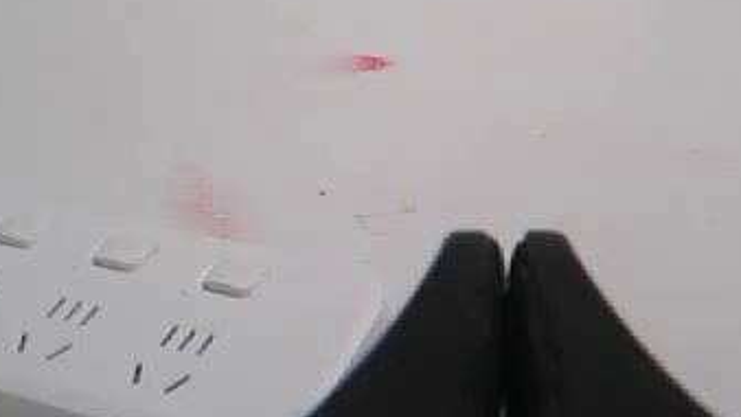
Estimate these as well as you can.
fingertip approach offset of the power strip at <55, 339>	173mm
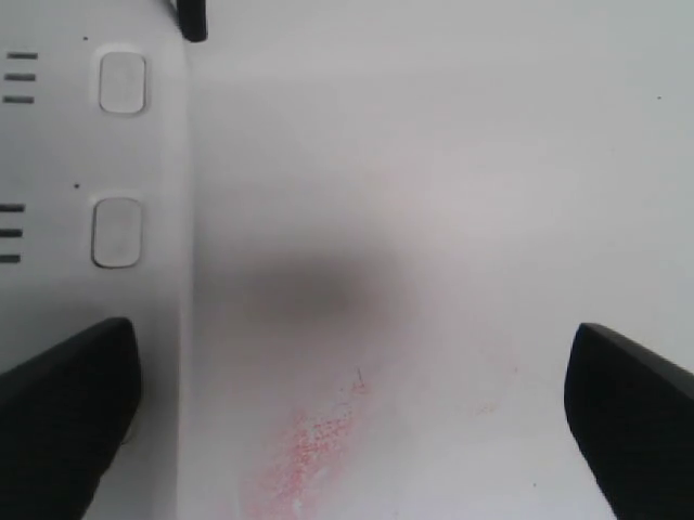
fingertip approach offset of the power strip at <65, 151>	39mm
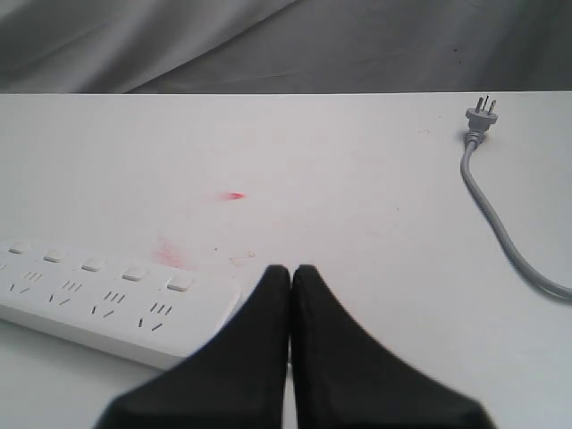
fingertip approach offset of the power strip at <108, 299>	182mm
